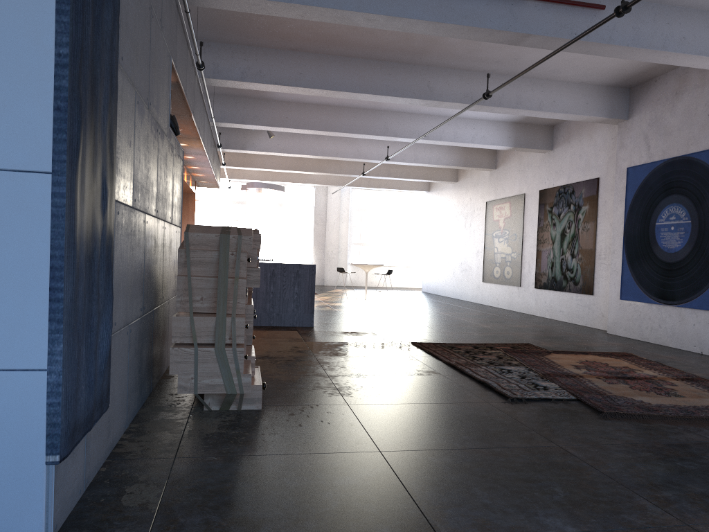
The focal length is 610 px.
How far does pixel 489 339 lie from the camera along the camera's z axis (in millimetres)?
8704

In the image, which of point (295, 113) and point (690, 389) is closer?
point (690, 389)

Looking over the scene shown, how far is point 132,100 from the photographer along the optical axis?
3.54 m

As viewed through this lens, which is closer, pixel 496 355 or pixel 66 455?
pixel 66 455

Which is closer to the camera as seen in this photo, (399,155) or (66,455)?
(66,455)

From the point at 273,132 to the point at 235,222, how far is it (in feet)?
29.0

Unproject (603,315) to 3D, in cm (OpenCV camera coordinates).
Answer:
(390, 63, 1073)

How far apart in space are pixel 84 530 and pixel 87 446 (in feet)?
1.60

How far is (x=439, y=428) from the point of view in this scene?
3979 millimetres

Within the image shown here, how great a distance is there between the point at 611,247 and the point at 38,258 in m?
9.46

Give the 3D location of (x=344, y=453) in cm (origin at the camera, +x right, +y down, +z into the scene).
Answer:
(-20, 96, 340)

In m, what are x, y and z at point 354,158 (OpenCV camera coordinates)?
(-0.62, -2.91, 14.75)

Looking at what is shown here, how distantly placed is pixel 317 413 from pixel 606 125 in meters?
8.71

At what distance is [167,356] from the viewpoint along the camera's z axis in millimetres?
5670

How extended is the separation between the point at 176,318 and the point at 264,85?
18.3ft

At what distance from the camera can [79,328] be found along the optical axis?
2390 millimetres

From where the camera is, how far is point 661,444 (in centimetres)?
381

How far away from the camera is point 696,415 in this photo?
14.9 feet

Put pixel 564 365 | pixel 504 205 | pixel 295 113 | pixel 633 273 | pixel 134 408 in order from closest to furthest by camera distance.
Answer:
pixel 134 408
pixel 564 365
pixel 633 273
pixel 295 113
pixel 504 205

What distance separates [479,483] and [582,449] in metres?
0.95

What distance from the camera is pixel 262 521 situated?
2492 mm

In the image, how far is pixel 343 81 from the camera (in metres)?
8.83

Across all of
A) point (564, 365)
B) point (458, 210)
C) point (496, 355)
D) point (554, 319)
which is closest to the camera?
point (564, 365)
